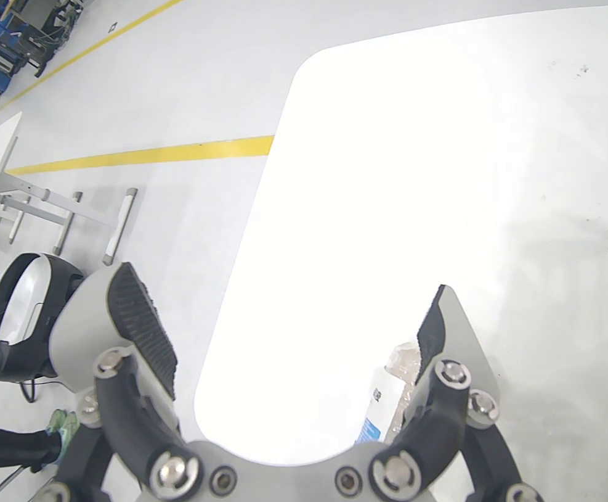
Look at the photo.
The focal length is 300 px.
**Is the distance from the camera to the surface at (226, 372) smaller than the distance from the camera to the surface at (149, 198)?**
yes

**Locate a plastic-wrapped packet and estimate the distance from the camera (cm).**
(393, 389), 23.2 centimeters

